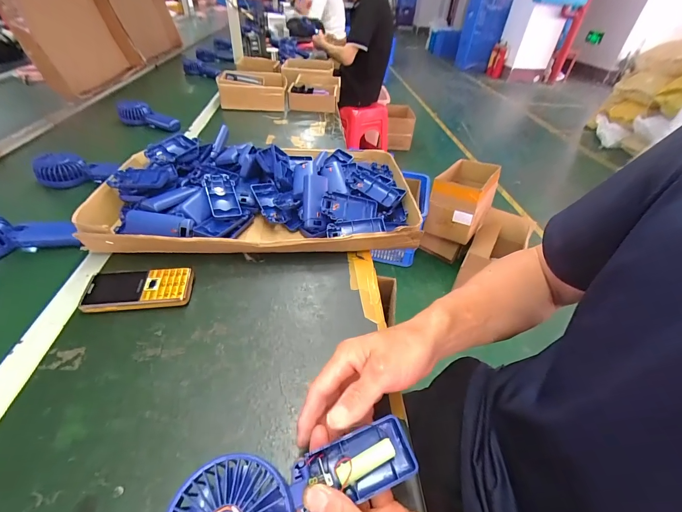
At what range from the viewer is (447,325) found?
0.313 metres

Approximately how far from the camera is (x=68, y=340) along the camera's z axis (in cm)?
37.0

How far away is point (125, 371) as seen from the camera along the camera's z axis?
347mm

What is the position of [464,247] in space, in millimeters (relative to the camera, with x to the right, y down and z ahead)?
(604, -44, 1534)

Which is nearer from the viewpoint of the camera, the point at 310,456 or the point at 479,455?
the point at 310,456

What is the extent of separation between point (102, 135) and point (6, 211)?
0.336m

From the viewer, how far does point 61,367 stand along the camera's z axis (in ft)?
1.140

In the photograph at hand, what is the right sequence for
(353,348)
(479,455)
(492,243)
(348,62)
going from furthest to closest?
(348,62)
(492,243)
(479,455)
(353,348)

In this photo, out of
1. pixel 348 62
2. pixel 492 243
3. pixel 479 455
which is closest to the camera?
pixel 479 455

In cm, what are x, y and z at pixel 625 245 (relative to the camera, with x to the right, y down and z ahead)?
(23.5, -0.8, 25.8)

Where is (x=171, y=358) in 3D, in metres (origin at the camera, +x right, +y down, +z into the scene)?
(-0.196, 0.118, 0.361)

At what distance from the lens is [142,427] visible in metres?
0.305

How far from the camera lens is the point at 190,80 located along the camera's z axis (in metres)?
1.466

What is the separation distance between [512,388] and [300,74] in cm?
127.3

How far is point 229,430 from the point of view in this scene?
1.007 ft

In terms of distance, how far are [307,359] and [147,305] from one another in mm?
218

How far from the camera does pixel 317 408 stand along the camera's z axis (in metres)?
0.273

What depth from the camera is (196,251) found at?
48.0 cm

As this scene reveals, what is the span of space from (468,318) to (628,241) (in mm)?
150

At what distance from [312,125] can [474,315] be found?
81.5cm

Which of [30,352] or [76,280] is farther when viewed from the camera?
[76,280]

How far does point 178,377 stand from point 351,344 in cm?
20.1
